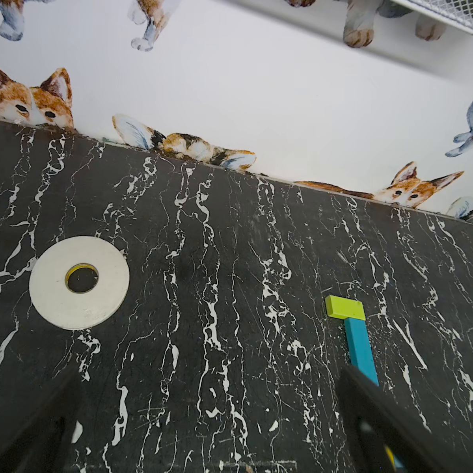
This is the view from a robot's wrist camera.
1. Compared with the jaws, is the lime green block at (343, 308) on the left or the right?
right
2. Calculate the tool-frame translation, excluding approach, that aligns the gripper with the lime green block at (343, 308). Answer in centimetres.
21.4 centimetres right / 20.7 centimetres down
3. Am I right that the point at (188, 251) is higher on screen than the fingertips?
yes
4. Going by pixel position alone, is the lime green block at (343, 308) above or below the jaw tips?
above
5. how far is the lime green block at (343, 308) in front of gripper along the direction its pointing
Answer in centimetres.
around 26.4 centimetres
